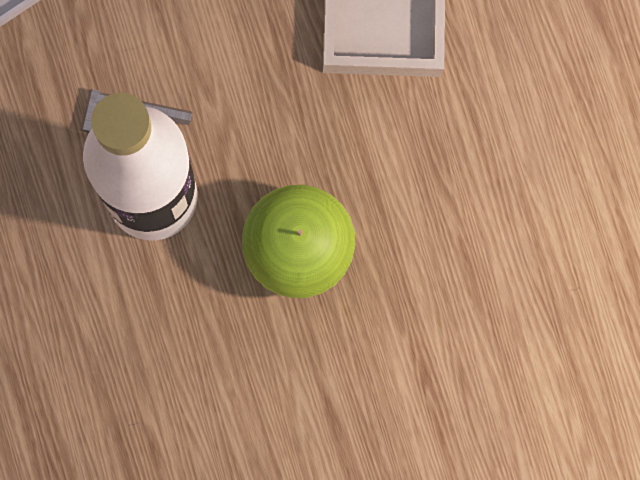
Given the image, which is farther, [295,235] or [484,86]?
[484,86]

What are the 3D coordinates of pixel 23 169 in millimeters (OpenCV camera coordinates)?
(-197, -47, 1029)

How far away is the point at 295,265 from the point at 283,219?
3.0 cm

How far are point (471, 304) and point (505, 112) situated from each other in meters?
0.133

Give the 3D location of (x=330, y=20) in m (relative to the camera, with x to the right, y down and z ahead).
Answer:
(0.007, -0.146, 1.028)

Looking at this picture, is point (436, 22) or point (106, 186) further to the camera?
point (436, 22)

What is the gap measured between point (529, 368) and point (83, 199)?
31.6cm

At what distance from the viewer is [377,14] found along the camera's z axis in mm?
1049

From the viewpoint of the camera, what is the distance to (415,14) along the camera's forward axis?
105.0 cm

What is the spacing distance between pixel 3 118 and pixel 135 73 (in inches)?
3.66

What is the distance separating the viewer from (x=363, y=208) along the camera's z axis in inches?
40.69

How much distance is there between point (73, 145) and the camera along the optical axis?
3.387 ft

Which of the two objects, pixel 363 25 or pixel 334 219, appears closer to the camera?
pixel 334 219

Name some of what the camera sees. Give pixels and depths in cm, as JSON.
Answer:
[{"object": "bottle", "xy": [140, 167], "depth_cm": 85.1}]

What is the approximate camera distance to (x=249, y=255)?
97.8cm

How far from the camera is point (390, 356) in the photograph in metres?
1.020

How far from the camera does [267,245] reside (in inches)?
37.99

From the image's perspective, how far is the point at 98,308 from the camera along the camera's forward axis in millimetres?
1018
